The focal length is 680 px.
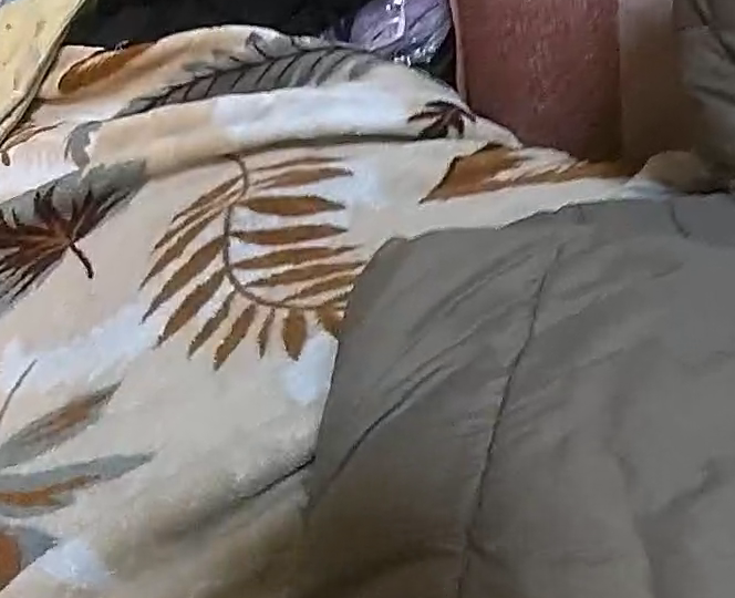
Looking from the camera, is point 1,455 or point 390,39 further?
point 390,39

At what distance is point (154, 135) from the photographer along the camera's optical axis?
15.87 inches

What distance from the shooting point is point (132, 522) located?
213 millimetres

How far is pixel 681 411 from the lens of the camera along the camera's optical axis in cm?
15.2

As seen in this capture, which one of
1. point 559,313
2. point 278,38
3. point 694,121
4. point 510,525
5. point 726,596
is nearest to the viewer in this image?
point 726,596

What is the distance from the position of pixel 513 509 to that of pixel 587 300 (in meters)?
0.07

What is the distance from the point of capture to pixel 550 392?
16.3cm

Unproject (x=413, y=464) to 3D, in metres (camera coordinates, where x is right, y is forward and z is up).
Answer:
(0.011, 0.161, -0.040)

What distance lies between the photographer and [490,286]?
0.19 m

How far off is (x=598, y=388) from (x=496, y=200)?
0.20m

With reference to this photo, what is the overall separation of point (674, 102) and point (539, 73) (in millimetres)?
81

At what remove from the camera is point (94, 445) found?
272mm

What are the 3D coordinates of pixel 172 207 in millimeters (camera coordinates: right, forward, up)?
(-110, 372, 54)

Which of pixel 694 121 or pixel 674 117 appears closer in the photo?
pixel 694 121

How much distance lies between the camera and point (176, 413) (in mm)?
273

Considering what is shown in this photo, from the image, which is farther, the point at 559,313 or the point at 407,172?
the point at 407,172

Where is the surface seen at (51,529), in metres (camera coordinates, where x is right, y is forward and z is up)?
(-0.132, 0.243, -0.083)

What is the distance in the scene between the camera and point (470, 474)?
15.4 centimetres

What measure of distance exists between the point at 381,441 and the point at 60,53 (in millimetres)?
504

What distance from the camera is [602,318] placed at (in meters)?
0.18

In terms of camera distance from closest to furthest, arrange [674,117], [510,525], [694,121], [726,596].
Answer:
[726,596], [510,525], [694,121], [674,117]

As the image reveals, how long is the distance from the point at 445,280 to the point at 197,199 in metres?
0.21

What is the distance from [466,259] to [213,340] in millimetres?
141
